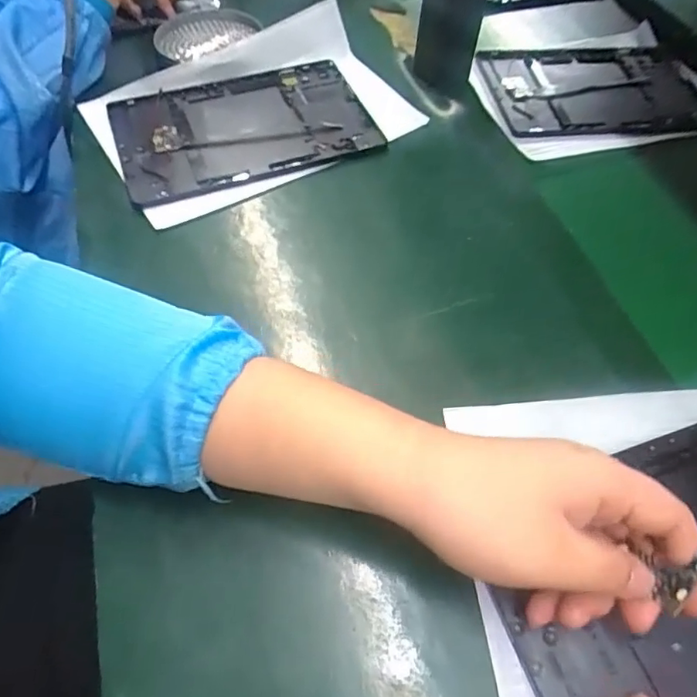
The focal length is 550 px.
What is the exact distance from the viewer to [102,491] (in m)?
0.321

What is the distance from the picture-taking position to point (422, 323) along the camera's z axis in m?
0.405

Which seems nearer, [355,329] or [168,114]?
[355,329]

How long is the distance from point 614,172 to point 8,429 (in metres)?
0.566

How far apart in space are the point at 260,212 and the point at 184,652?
1.087 feet

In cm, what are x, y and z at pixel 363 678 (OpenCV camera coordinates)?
(0.8, 17.3, 28.6)

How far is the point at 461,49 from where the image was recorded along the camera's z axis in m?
0.546

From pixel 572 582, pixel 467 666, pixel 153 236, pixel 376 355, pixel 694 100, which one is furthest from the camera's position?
pixel 694 100

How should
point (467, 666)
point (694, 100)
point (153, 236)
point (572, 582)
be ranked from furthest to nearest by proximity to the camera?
point (694, 100)
point (153, 236)
point (467, 666)
point (572, 582)

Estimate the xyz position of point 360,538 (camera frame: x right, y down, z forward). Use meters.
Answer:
(0.007, 0.109, 0.314)

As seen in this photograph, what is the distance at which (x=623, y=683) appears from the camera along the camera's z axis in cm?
27.7

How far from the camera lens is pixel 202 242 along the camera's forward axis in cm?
45.9

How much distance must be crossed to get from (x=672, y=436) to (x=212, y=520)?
0.967ft

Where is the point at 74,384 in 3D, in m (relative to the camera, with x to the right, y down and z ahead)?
(-0.149, 0.020, 0.303)

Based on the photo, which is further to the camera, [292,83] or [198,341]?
[292,83]

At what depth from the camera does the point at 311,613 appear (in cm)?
30.4

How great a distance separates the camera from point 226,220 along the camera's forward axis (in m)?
0.470

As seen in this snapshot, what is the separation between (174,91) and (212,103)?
0.131ft

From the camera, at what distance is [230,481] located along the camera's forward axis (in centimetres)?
31.1

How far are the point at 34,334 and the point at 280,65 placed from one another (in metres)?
0.410

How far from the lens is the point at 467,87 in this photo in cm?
57.1

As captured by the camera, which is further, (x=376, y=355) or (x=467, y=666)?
(x=376, y=355)

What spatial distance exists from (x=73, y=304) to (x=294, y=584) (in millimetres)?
203
